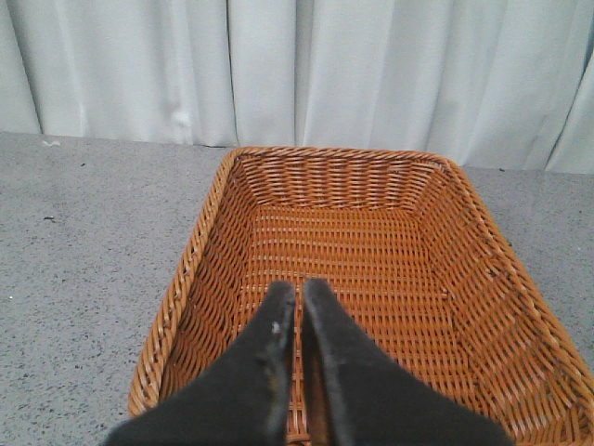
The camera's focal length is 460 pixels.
Report the depth value at the spot at pixel [225, 19]. -> 55.7 cm
More than 10 cm between the camera and the spot at pixel [501, 377]? True or false? -> true
Are the camera and the spot at pixel [70, 100] separated by more than 30 cm? True or false? -> true
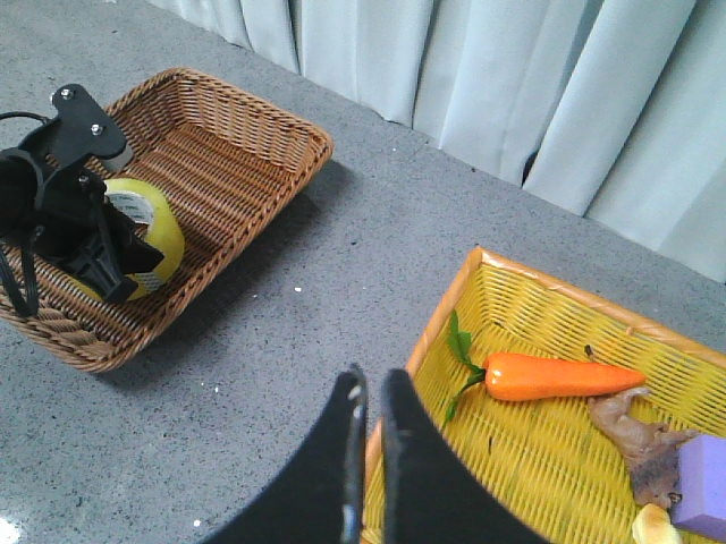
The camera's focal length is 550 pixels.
Report the depth value at the spot at pixel [280, 42]. -> 74.4 cm
More than 37 cm between the camera and the spot at pixel [224, 219]? True or false? -> true
Are the camera and the spot at pixel [642, 73] separated by more than 120 cm? True or false? -> false
